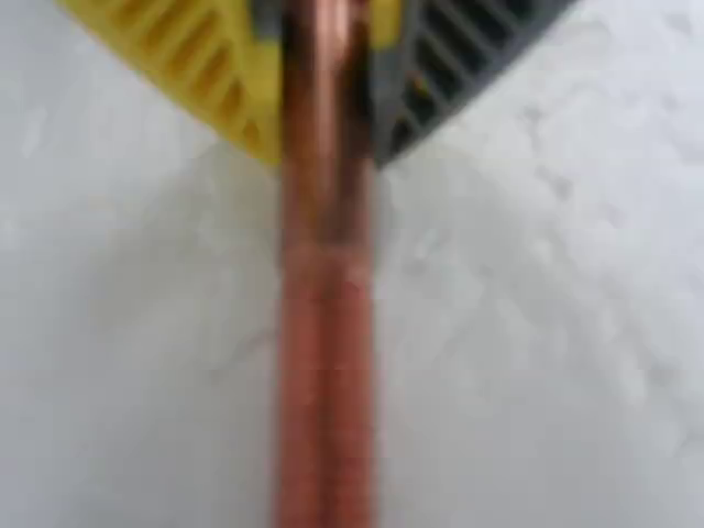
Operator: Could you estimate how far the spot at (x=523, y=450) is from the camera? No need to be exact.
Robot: I'd estimate 13 cm.
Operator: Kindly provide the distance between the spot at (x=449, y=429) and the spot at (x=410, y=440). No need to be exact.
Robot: That's roughly 1 cm.
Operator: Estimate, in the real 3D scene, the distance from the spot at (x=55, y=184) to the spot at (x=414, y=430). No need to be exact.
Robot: They're about 10 cm apart.
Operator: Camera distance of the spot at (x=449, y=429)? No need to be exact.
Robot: About 13 cm from the camera.
